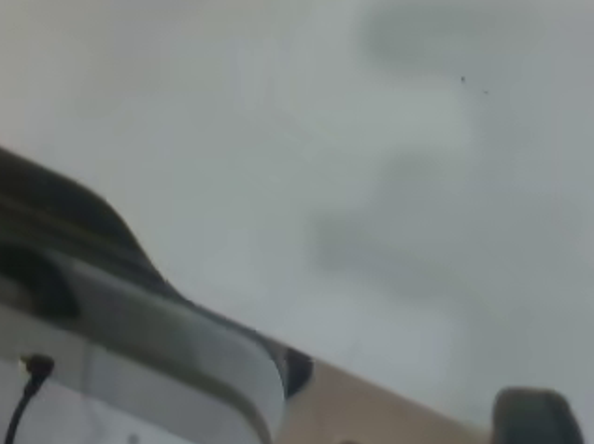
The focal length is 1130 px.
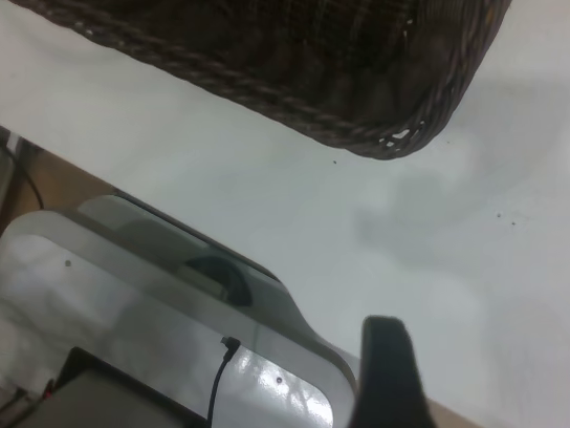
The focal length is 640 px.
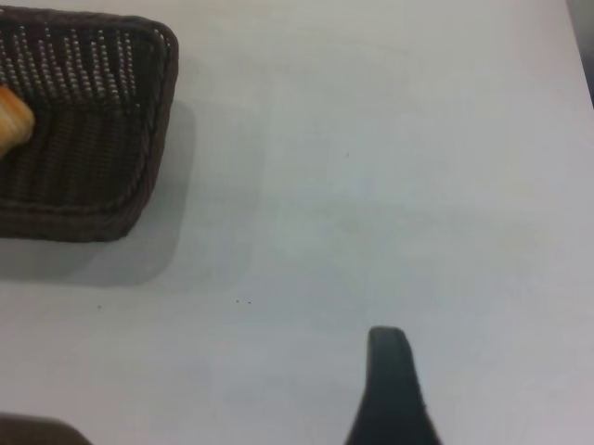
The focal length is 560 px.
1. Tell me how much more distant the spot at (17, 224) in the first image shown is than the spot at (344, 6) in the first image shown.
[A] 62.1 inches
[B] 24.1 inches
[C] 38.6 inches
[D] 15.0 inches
[B]
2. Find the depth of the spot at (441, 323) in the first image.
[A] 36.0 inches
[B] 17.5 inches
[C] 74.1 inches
[B]
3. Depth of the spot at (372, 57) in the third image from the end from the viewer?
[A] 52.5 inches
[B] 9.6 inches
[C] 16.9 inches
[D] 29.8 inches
[C]
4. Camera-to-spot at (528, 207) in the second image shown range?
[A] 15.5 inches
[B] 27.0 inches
[A]
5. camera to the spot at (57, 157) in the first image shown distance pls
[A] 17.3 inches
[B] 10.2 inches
[A]
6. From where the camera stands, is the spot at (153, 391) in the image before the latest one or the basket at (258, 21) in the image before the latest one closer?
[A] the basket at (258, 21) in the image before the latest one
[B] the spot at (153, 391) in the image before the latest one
[A]
